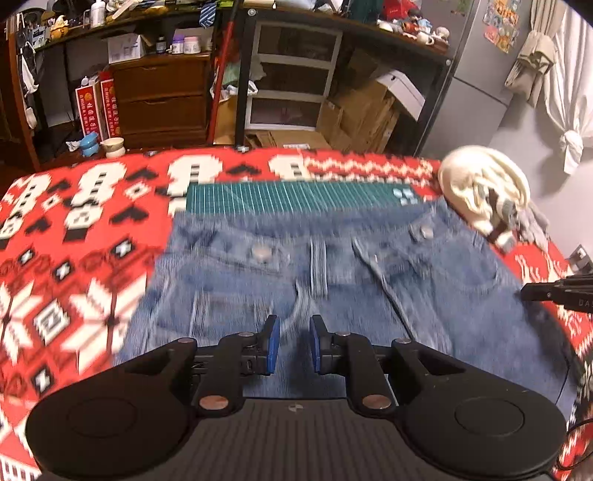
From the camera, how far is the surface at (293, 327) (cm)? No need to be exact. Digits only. 19
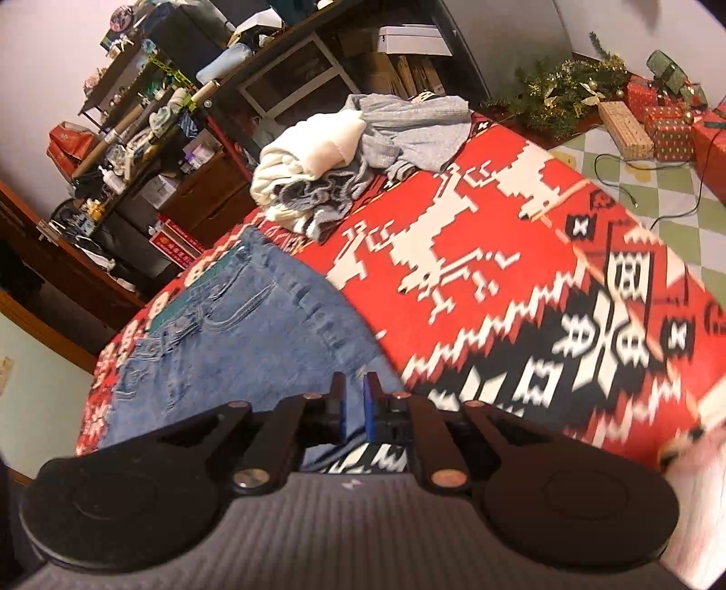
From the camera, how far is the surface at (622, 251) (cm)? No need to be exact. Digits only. 16
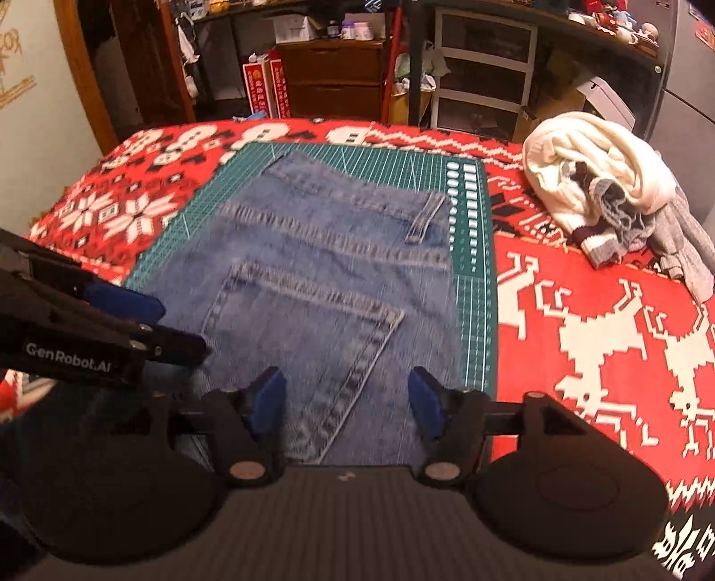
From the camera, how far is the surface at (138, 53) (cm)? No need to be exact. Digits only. 150
